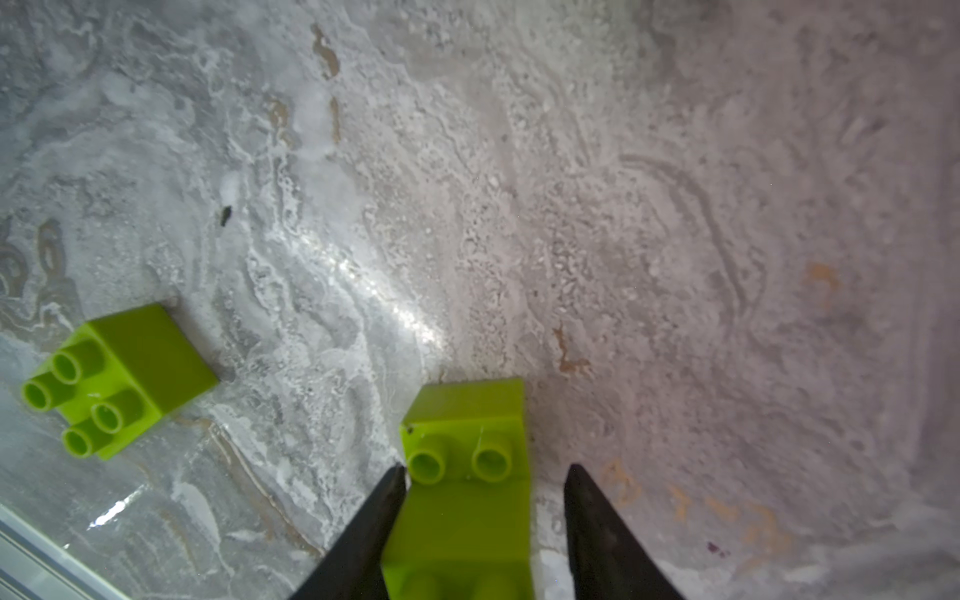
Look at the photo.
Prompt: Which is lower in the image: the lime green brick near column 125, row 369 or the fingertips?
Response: The fingertips.

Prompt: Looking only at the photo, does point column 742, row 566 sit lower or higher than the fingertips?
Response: Lower.

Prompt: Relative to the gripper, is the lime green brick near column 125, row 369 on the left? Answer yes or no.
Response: Yes.

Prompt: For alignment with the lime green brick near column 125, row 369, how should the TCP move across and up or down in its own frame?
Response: Left 10.1 cm and up 2.8 cm.

